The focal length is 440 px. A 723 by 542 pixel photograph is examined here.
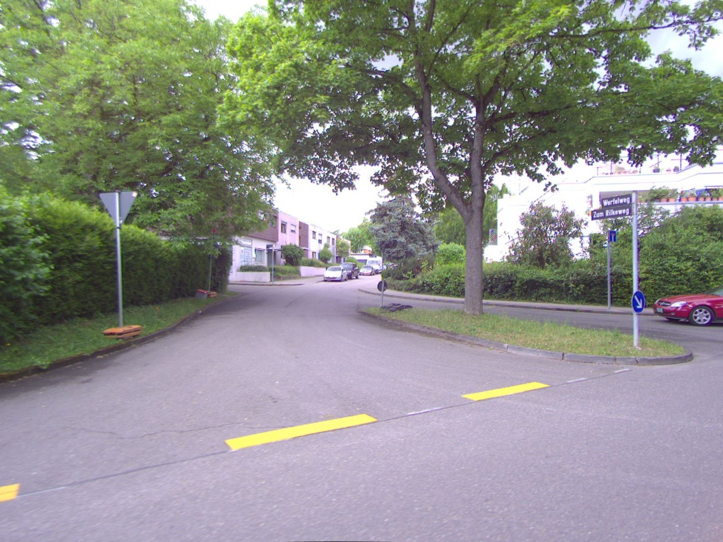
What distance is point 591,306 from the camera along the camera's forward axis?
1748cm

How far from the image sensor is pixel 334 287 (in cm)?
2804

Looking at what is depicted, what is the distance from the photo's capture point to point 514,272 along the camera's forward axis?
68.5ft

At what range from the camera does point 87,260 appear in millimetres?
9271

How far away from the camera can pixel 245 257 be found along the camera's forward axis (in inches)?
1469

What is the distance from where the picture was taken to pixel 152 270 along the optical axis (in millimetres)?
13828

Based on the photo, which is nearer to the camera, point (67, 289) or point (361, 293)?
point (67, 289)

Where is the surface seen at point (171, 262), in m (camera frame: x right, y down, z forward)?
(-6.67, -0.29, 15.33)

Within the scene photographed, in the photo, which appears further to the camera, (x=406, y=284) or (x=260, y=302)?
(x=406, y=284)

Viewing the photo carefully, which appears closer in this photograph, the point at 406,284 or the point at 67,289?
the point at 67,289

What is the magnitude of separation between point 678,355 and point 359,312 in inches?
350

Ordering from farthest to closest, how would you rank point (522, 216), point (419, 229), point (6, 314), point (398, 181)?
point (419, 229), point (522, 216), point (398, 181), point (6, 314)

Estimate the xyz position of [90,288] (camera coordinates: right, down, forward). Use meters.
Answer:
(-6.15, 0.39, 9.81)

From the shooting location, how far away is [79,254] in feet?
29.3

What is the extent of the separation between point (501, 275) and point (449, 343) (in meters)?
13.1

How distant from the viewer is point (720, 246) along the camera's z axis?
61.3 ft

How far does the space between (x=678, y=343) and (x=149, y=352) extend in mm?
10069

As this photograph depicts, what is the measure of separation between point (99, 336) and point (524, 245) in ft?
65.3

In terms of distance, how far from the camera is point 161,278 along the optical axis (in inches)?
587

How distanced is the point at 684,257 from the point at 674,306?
580 cm

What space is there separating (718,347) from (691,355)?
5.11 feet

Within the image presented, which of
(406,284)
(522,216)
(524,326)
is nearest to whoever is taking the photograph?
(524,326)

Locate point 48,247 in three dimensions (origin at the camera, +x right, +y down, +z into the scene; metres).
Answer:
(-5.86, -0.43, 8.06)
